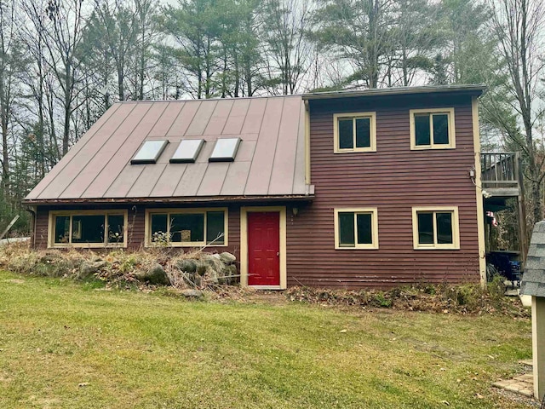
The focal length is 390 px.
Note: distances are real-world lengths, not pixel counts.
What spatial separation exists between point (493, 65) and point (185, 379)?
14479mm

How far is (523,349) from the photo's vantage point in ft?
19.8

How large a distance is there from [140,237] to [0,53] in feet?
51.8

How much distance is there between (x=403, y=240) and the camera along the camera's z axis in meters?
10.1

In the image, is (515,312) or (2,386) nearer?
(2,386)

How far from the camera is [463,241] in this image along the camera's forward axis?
9805 mm

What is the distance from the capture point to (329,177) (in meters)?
10.6

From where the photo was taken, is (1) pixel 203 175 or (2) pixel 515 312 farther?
(1) pixel 203 175

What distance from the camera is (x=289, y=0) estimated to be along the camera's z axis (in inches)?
830

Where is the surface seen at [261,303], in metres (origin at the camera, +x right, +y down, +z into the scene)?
(-0.26, 2.24, 8.84)

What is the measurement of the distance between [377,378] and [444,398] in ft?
2.32

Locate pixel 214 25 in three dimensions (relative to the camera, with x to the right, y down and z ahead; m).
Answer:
(-3.13, -9.57, 21.00)

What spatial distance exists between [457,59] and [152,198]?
45.8 ft

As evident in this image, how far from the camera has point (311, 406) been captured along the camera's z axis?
12.0 feet

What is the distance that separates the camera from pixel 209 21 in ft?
68.3

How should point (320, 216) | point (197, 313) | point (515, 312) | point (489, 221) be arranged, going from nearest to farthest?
point (197, 313) < point (515, 312) < point (320, 216) < point (489, 221)

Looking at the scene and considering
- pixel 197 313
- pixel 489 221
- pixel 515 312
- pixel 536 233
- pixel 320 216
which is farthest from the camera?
pixel 489 221

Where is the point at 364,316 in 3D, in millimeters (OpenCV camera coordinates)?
(1898, 2322, 8117)

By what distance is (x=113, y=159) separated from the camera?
12609 millimetres

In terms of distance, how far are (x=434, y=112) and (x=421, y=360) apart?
7125 millimetres

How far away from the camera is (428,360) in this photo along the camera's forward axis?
5.35 metres

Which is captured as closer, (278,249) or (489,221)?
(278,249)

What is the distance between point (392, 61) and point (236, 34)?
26.6 feet
